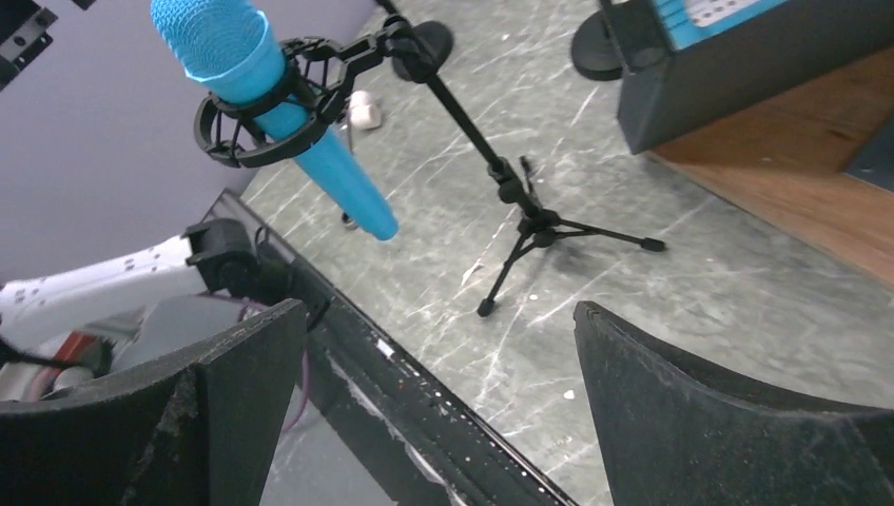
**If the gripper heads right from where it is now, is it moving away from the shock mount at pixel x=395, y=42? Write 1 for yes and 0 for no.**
1

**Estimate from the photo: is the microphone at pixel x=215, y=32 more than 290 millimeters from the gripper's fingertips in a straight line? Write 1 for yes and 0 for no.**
0

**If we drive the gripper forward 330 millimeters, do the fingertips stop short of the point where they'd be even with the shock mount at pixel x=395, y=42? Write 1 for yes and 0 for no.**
0

